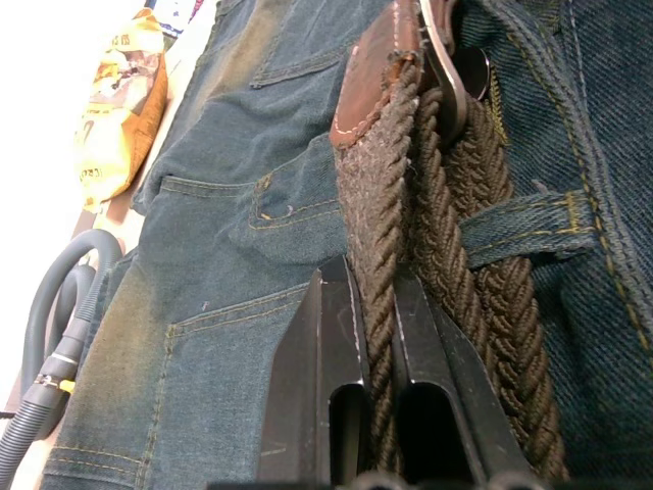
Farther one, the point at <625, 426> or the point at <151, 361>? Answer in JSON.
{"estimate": "point at <151, 361>"}

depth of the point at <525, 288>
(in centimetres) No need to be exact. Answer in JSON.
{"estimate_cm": 8}

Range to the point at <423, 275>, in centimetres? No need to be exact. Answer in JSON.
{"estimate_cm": 8}

